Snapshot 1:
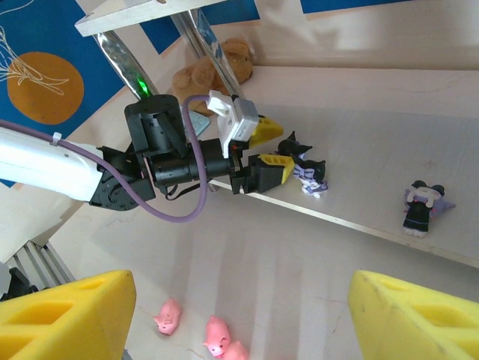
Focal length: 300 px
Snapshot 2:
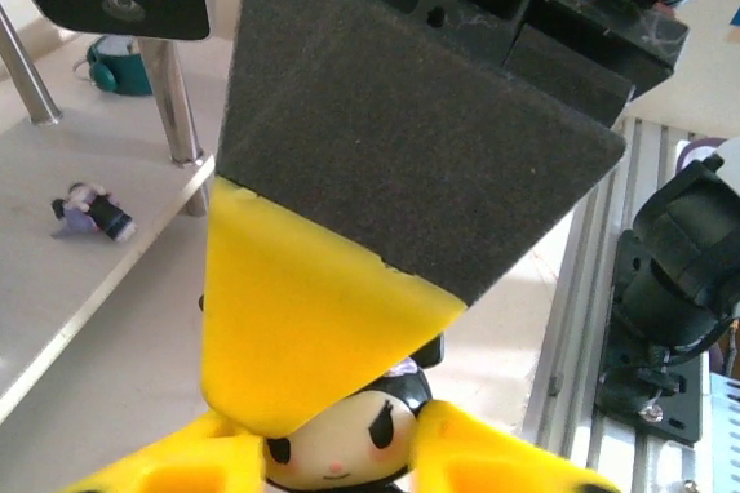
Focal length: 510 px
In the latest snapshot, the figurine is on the left.
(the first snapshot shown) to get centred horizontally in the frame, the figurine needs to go left.
